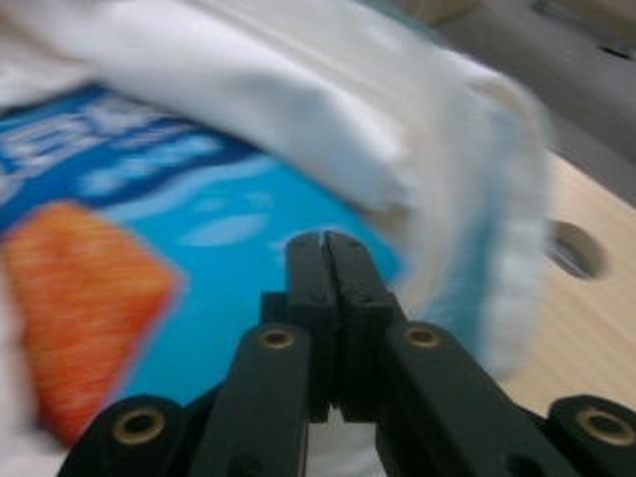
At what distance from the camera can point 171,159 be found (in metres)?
0.180

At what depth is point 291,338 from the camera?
0.225ft

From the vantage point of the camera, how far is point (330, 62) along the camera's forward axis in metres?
0.199

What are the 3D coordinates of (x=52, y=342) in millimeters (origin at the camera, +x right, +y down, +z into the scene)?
(-90, 36, 139)

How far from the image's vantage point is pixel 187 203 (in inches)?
6.51

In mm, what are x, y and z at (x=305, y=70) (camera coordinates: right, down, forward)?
(-6, -75, 192)

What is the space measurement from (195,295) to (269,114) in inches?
3.74

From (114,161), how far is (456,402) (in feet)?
0.551

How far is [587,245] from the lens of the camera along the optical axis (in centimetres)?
32.9

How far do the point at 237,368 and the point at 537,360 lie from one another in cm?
25.2

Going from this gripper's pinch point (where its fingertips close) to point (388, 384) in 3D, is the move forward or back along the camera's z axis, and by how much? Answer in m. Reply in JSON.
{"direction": "back", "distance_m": 0.042}

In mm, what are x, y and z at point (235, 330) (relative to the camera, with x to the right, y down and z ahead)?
(-26, 29, 132)

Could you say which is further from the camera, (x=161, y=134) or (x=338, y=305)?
(x=161, y=134)

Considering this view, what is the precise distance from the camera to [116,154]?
0.588ft

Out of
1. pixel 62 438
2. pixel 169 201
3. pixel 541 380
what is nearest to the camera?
pixel 62 438

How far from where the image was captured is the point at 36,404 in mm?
132

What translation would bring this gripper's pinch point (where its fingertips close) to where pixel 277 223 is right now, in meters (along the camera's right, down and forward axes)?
(-0.015, -0.012, 0.055)

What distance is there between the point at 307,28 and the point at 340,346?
16.9cm

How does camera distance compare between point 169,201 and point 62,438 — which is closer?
point 62,438

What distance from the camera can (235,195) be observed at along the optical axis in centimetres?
17.3

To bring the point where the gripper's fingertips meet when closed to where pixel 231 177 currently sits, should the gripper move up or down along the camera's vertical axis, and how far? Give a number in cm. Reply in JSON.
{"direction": "up", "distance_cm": 3.2}

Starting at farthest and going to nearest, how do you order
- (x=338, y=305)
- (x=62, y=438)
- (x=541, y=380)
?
(x=541, y=380) → (x=62, y=438) → (x=338, y=305)

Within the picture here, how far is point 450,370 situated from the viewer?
6.2cm

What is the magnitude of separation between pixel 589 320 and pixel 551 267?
0.132ft

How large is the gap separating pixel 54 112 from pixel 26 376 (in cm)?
12.8

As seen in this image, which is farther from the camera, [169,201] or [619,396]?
[619,396]

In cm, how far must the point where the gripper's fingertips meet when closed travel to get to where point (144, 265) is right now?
6.8
